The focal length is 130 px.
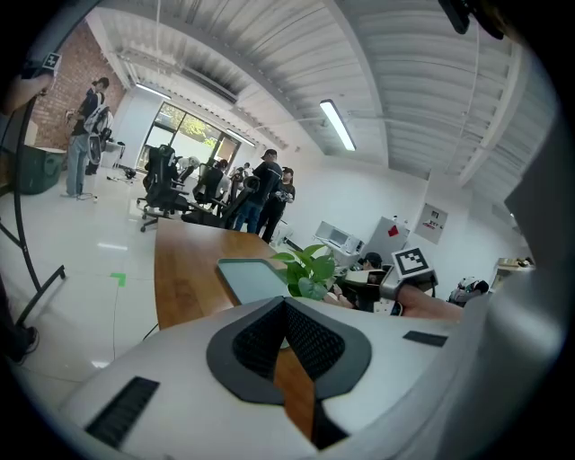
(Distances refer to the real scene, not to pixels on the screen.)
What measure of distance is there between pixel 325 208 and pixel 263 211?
1.732 meters

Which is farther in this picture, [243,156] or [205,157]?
[243,156]

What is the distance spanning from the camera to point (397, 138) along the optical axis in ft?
6.023

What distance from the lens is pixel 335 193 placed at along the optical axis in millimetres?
3407

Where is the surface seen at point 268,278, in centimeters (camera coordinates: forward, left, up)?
(50.8, 6.8, -19.7)

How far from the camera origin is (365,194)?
2965mm

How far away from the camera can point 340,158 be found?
348.4 cm

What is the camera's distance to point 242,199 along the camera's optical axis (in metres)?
1.362

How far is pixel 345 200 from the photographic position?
323.0 centimetres

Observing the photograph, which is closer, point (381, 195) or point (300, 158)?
point (381, 195)

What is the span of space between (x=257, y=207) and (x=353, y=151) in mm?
2962

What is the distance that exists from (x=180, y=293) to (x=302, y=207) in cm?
379.6

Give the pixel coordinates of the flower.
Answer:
(309,269)

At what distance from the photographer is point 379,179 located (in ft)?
9.201

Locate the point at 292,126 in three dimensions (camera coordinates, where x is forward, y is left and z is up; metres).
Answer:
(3.250, -0.188, 2.844)

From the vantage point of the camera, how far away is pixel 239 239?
0.730 m

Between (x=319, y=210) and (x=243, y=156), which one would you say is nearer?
(x=319, y=210)

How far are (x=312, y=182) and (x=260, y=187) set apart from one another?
2.367 metres
